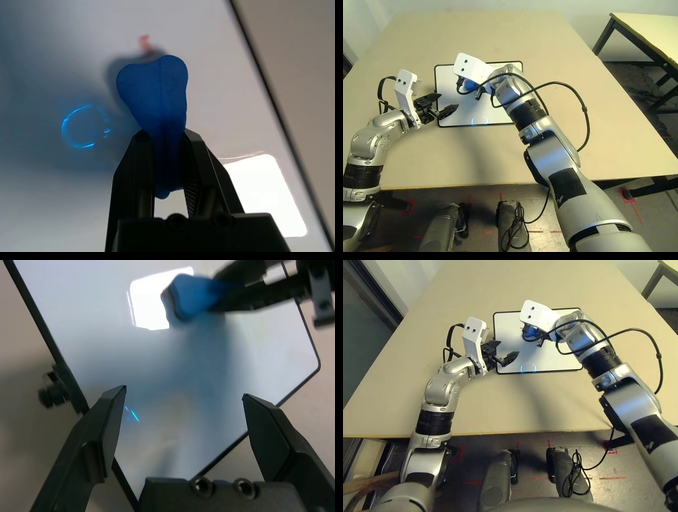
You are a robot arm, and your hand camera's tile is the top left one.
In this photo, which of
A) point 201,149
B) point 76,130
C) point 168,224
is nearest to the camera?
point 168,224

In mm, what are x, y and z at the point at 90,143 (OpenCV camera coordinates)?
(-52, 12, 153)

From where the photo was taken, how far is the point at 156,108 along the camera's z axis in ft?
0.406

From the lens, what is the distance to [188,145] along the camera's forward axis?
11.3 centimetres

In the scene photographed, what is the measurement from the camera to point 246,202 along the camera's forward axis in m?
0.181

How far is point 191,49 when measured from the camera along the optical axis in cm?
15.1

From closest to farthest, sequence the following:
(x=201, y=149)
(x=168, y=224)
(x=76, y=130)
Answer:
(x=168, y=224) < (x=201, y=149) < (x=76, y=130)

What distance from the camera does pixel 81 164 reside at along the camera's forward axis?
0.509 ft

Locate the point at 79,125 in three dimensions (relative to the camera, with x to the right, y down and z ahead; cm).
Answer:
(-5.7, 0.0, 15.0)

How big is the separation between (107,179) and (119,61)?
0.266ft

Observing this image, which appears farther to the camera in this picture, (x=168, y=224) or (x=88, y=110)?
(x=88, y=110)

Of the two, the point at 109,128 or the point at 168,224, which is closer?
the point at 168,224

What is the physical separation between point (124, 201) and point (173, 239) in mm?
24

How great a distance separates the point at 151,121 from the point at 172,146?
0.059 ft

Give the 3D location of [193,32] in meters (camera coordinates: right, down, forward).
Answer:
(0.017, -0.061, 0.150)

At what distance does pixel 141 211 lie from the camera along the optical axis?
3.02 inches

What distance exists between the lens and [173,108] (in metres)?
0.124

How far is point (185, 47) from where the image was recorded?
15.0cm

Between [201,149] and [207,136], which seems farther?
[207,136]

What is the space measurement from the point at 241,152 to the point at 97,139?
10.5 cm

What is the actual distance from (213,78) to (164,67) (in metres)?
0.049

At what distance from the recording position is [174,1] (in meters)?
0.144

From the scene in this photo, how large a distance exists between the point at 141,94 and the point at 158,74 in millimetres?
14
